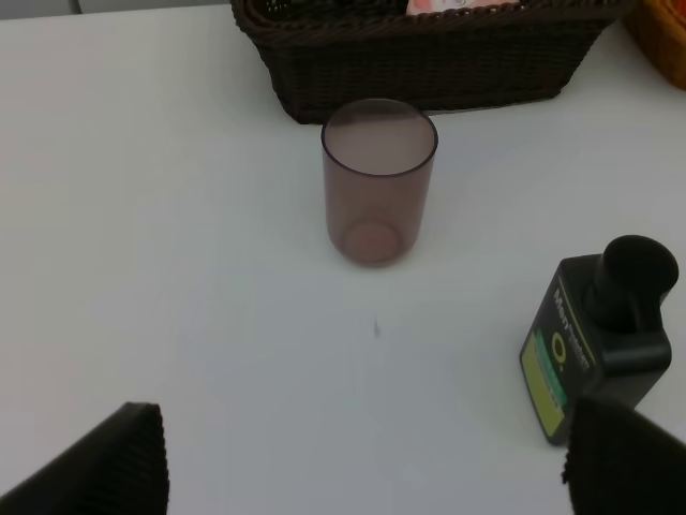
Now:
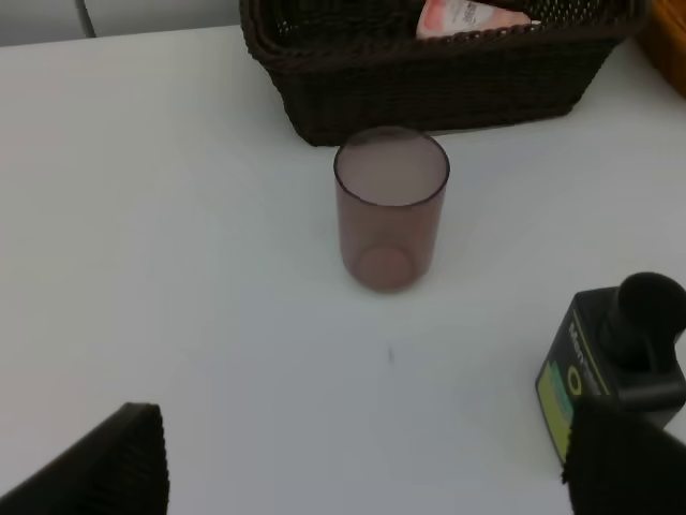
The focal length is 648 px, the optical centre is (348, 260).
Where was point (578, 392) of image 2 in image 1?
[562, 358]
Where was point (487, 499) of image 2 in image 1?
[470, 469]
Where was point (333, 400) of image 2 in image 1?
[318, 372]
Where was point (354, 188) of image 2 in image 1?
[341, 157]
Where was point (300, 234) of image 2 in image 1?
[287, 209]
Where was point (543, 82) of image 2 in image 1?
[532, 62]
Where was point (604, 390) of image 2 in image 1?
[588, 354]
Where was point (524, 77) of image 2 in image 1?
[513, 57]
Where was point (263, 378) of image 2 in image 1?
[247, 349]
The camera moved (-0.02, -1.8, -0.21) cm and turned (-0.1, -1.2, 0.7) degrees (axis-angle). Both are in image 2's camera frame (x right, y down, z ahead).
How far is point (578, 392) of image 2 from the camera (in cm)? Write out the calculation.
Match in image 1: (562, 358)
Lens distortion: small
With the camera's turn undone = (562, 358) rotated by (0.1, 1.2, -0.7) degrees = (578, 355)
Parallax in y = 355 − 392 = -37 px
Pixels from centre = 355 − 260 = 95 px
Depth = (focal length × move down − pixels from centre × move ahead) ÷ parallax = (648 × (-1.8) − 95 × (-0.21)) ÷ (-37) = (-1166.4 − (-19.95)) ÷ (-37) = -1146.45 ÷ (-37) = 31.0 cm
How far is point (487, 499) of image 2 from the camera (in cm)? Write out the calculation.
Match in image 1: (470, 469)
Lens distortion: small
With the camera's turn undone = (470, 469) rotated by (0.1, 1.2, -0.7) degrees = (487, 467)
Parallax in y = 467 − 499 = -32 px
Pixels from centre = 467 − 260 = 207 px
Depth = (focal length × move down − pixels from centre × move ahead) ÷ parallax = (648 × (-1.8) − 207 × (-0.21)) ÷ (-32) = (-1166.4 − (-43.47)) ÷ (-32) = -1122.93 ÷ (-32) = 35.1 cm
